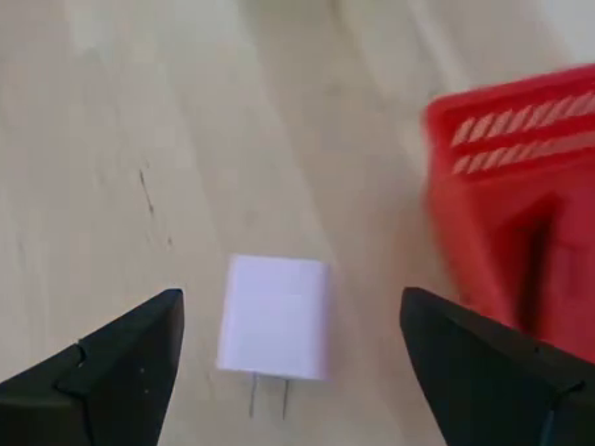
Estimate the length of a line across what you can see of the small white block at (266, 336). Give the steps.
True span ≈ 4.0 cm
Edges: (221, 333), (328, 340)
Span in pixels = √((328 - 221)² + (340 - 333)²) = 107 px
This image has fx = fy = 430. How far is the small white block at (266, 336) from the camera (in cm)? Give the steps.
Distance from the camera = focal length × true span / span in pixels = 430 × 4.0 / 107 = 16.1 cm
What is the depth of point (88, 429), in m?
0.060
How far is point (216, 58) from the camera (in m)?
0.224
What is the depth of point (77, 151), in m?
0.215
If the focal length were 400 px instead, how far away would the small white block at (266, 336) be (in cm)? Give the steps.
Distance from the camera = focal length × true span / span in pixels = 400 × 4.0 / 107 = 15.0 cm
